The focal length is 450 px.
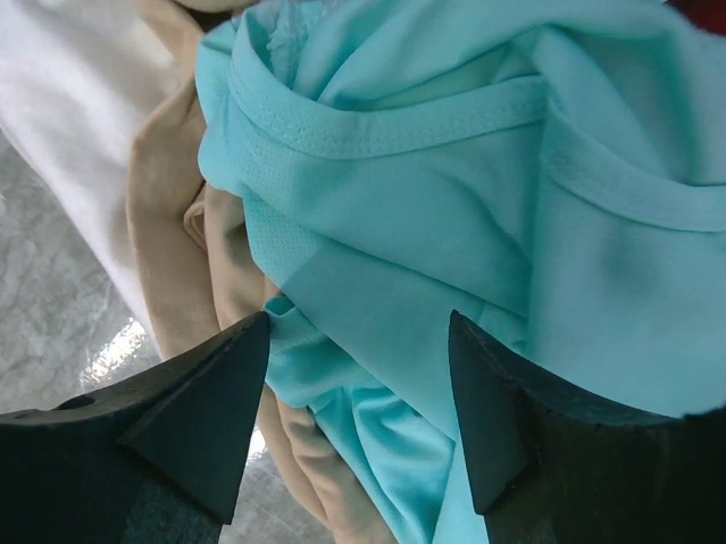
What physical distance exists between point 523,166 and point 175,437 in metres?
0.119

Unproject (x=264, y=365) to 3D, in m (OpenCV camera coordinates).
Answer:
(-0.032, 0.030, 0.145)

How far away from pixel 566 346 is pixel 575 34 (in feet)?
0.306

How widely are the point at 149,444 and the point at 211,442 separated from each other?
2.9cm

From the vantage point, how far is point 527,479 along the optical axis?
0.073m

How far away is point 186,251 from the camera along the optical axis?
0.576ft

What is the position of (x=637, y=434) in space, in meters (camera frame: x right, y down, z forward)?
(0.027, 0.016, 0.042)

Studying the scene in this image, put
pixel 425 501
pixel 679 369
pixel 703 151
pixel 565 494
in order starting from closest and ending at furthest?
pixel 565 494 < pixel 703 151 < pixel 679 369 < pixel 425 501

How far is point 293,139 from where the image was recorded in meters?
0.130

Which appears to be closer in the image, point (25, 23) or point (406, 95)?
point (406, 95)

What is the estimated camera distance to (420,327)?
0.155m

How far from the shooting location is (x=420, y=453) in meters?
0.178

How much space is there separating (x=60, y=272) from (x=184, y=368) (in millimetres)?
197

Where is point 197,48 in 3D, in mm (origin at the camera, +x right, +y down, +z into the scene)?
(-60, -81, 161)

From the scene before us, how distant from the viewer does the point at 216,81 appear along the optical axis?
144 millimetres

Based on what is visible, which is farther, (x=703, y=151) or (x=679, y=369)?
(x=679, y=369)

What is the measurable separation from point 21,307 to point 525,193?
0.269 metres

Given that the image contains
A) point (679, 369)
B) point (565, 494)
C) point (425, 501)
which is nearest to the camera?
point (565, 494)

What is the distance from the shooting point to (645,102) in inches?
5.08

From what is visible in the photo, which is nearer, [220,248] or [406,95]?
[406,95]

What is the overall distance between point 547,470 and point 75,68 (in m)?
0.195

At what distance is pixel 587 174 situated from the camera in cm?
12.5

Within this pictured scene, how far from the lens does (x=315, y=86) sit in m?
0.132
